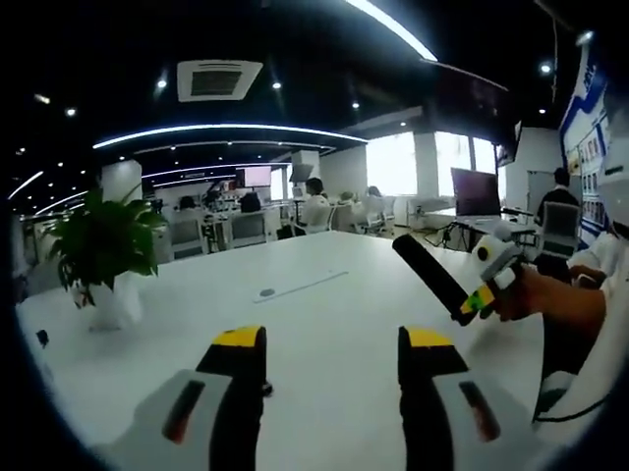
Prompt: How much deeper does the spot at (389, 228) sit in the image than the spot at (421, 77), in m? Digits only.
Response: 1.89

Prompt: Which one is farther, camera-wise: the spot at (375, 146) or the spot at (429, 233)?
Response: spot at (375, 146)

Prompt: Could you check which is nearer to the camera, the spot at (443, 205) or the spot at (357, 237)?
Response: spot at (357, 237)

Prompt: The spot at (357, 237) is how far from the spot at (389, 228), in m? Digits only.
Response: 3.27

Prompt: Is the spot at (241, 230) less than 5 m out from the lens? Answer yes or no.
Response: Yes.

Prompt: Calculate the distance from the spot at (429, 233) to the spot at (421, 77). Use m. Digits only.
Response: 3.16

